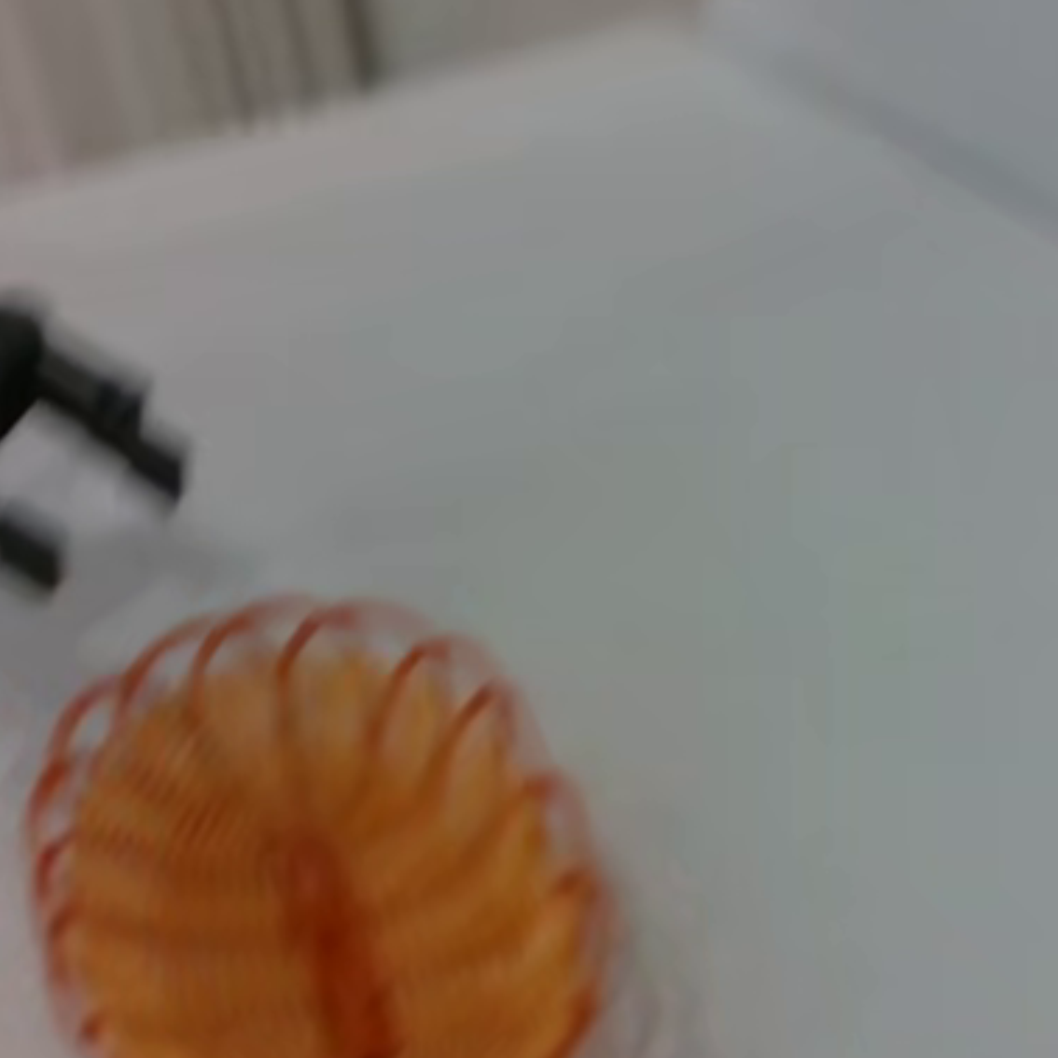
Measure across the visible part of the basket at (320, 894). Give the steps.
Actual size ≈ 14.0 cm
Edge pixels: (48, 964), (586, 830)
Apparent size = sqrt((586 - 48)^2 + (964 - 830)^2) = 554 px
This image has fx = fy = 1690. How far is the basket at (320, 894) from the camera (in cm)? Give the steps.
Depth = focal length * actual size / apparent size = 1690 * 14.0 / 554 = 42.7 cm
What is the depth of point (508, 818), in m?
0.424
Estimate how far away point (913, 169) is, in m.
0.726
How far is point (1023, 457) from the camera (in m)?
0.555
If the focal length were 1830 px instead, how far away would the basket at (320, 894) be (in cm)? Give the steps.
Depth = focal length * actual size / apparent size = 1830 * 14.0 / 554 = 46.2 cm
